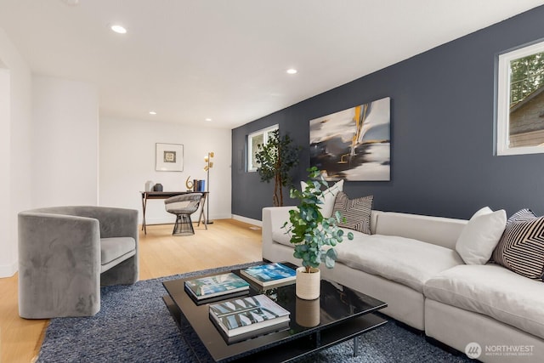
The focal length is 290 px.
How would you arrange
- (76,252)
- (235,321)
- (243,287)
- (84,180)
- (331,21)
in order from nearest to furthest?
(235,321)
(243,287)
(76,252)
(331,21)
(84,180)

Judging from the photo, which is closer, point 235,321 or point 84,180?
point 235,321

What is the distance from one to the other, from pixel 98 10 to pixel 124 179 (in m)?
4.50

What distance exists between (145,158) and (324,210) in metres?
4.62

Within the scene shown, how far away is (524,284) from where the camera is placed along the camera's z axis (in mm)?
1498

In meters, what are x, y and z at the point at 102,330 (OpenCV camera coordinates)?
(-1.07, 0.94, 1.83)

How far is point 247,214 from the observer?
6.53m

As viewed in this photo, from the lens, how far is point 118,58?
3127 millimetres

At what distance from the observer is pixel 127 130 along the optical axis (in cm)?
619

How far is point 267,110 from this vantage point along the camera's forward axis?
5.41 metres

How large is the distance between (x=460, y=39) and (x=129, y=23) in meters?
2.95

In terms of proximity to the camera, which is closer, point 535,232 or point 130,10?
point 535,232

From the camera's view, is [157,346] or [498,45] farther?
[498,45]

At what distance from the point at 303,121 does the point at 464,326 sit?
3.72 meters

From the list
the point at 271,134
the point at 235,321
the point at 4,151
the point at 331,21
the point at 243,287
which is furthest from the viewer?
the point at 271,134

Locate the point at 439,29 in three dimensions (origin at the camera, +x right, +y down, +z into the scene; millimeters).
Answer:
(1459, -1329, 2533)

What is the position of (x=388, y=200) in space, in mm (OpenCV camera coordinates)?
(1366, 219, 3391)

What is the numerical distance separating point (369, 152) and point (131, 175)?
4.99 meters

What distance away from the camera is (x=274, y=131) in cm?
536

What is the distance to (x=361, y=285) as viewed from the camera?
213cm

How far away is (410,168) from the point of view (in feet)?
10.4

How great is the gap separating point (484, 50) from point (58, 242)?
3695mm

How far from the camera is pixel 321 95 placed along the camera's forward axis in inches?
172
